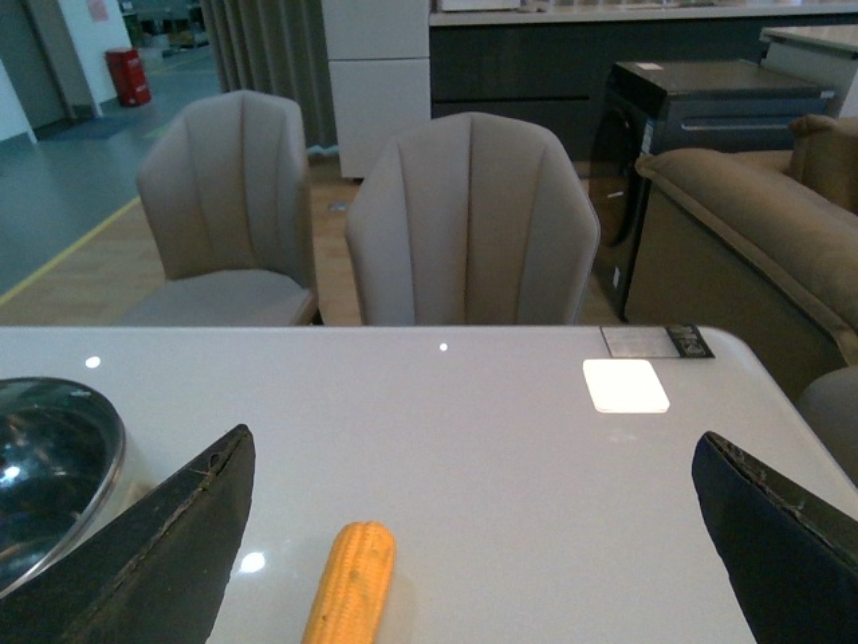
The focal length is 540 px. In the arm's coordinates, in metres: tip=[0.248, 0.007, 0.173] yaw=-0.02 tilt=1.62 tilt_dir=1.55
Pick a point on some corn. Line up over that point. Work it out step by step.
Corn: pixel (351, 584)
Spot straight below the gripper: below the image
Offset right in the image ≈ -0.072 m
Offset up in the image ≈ 0.175 m
Image right, in the arm's axes = (cos(yaw), sin(yaw)) = (cos(-0.02), sin(-0.02)) = (1.000, -0.020)
Image up, in the arm's axes = (-sin(yaw), cos(yaw)) = (0.020, 1.000)
Move = offset right × image right + offset up × image up = -0.072 × (1.000, -0.020) + 0.175 × (0.020, 1.000) = (-0.068, 0.176) m
Target = tip + move = (0.248, 0.007) + (-0.068, 0.176) = (0.180, 0.183) m
Distance to move = √((-0.068)² + 0.176²) = 0.189 m
Lined up before moving (within 0.02 m)? 0.189 ≥ 0.02, so no
